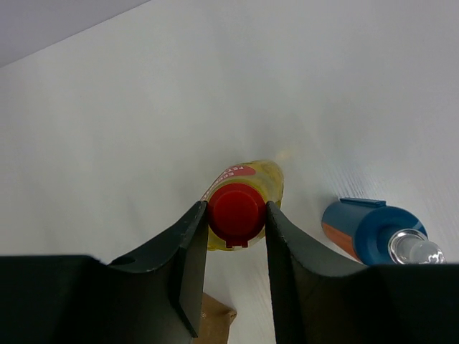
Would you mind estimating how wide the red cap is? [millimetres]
26
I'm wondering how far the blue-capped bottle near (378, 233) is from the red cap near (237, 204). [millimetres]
140
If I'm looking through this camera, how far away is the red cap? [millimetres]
129
